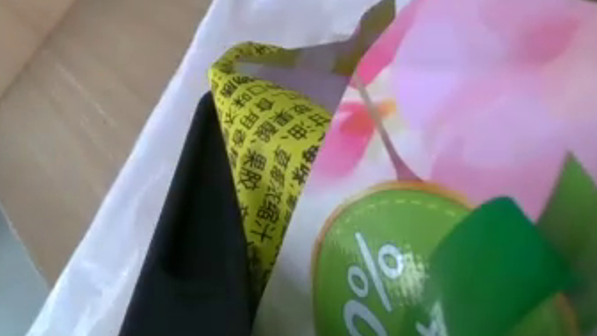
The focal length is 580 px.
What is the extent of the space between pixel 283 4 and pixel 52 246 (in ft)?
0.93

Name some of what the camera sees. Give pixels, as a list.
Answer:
- packet [510, 230]

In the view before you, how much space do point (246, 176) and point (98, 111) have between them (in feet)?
1.42

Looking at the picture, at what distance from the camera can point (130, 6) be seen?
0.53 metres

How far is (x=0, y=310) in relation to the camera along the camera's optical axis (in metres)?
1.45

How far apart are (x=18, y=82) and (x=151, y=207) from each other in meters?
0.37

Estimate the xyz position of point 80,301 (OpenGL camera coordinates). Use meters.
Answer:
(-0.110, -0.067, -0.283)

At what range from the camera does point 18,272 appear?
1476mm

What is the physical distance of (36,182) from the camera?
485mm

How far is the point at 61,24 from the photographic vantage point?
0.57 metres

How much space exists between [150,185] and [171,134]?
28 mm

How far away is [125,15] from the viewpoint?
528 mm

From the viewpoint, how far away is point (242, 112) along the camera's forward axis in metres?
0.10

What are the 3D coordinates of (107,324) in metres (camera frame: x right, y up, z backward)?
(-0.099, -0.081, -0.291)

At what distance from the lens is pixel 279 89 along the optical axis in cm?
10.3
